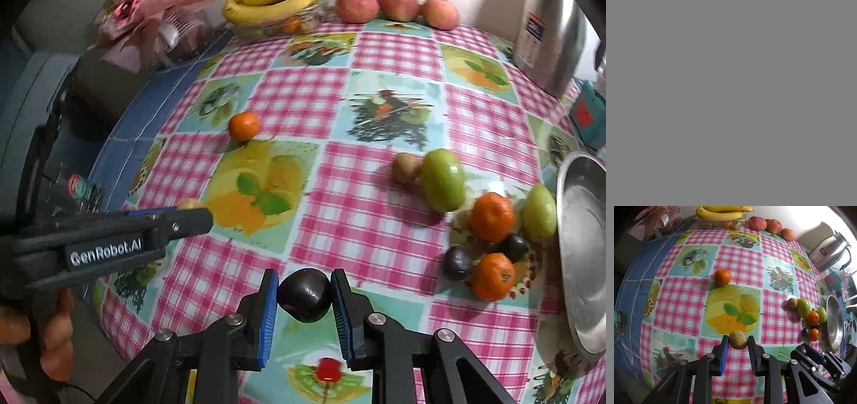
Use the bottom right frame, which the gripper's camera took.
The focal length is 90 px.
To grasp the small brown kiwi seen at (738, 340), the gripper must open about 0.8 inches.
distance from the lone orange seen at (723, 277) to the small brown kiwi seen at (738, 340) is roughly 4.7 inches
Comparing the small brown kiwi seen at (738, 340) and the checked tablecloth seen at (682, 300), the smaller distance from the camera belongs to the small brown kiwi.
